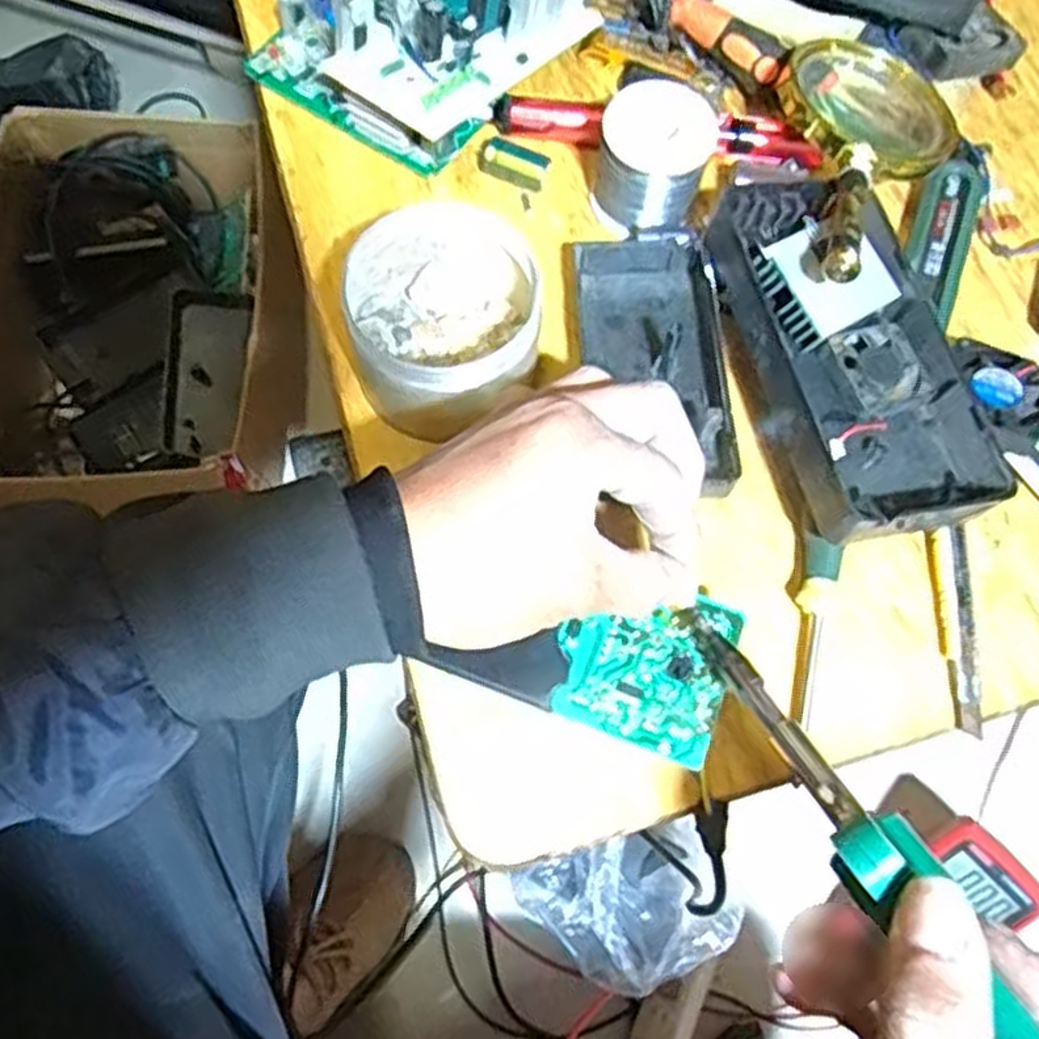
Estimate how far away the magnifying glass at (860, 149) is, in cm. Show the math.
Opposite edges: (796, 46), (854, 278)
True size ≈ 11.3 cm
Size in pixels = √((854 − 796)² + (278 − 46)²) = 239 px
Focal length ≈ 950 px
Distance = focal length × true size / size in pixels = 950 × 11.3 / 239 = 44.9 cm
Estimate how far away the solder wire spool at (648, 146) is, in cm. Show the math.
Opposite edges: (653, 79), (653, 230)
True size ≈ 7.4 cm
Size in pixels = 230 − 79 = 151 px
Distance = focal length × true size / size in pixels = 950 × 7.4 / 151 = 46.6 cm
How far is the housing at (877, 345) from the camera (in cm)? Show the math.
Opposite edges: (750, 183), (919, 530)
True size ≈ 17.1 cm
Size in pixels = √((919 − 750)² + (530 − 183)²) = 386 px
Distance = focal length × true size / size in pixels = 950 × 17.1 / 386 = 42.1 cm
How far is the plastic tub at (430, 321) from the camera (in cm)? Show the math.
Opposite edges: (441, 201), (441, 442)
True size ≈ 10.6 cm
Size in pixels = 442 − 201 = 241 px
Distance = focal length × true size / size in pixels = 950 × 10.6 / 241 = 41.8 cm
